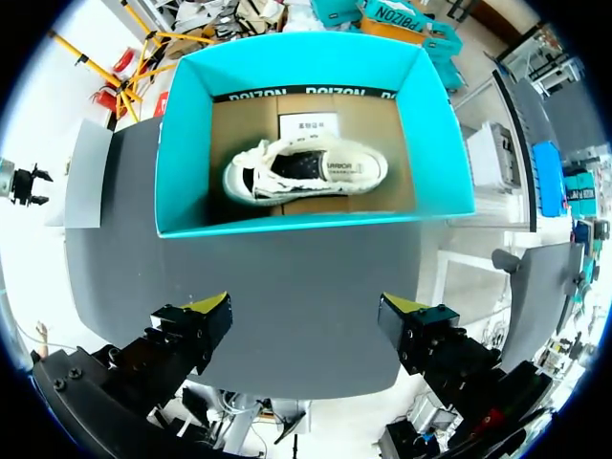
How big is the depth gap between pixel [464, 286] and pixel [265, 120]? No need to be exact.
14 cm
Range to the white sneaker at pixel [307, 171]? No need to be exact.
27 cm
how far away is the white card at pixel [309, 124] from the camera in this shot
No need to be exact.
34 cm
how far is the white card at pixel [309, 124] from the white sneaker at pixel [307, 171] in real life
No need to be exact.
14 cm
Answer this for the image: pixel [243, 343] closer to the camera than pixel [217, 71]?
nope
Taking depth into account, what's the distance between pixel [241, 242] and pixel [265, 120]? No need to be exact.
23 cm
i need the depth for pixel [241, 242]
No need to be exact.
35 cm
